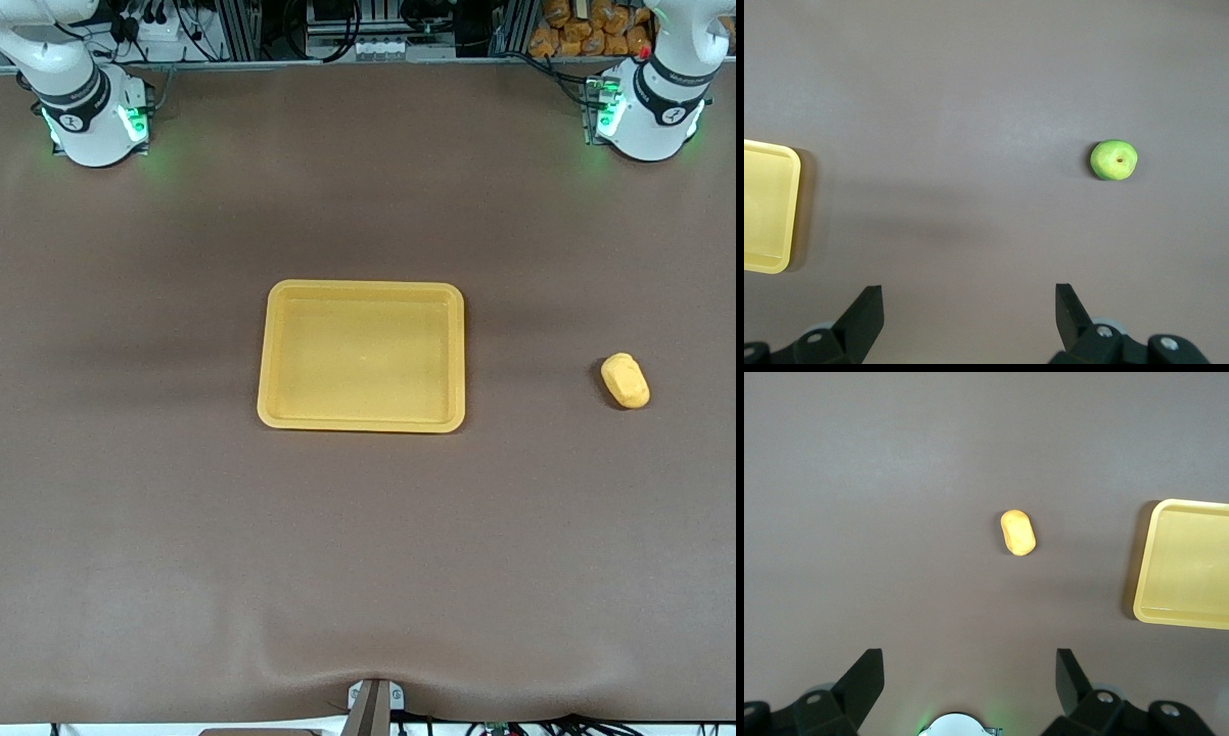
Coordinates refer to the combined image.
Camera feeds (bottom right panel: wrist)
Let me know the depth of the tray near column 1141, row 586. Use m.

0.605 m.

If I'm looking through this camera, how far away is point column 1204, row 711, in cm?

67.7 cm.

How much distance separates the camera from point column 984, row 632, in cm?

65.3 cm.

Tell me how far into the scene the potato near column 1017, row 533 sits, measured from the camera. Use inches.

21.8 in.

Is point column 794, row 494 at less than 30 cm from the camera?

Nope.

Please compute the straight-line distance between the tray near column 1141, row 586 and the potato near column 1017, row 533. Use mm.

287 mm.

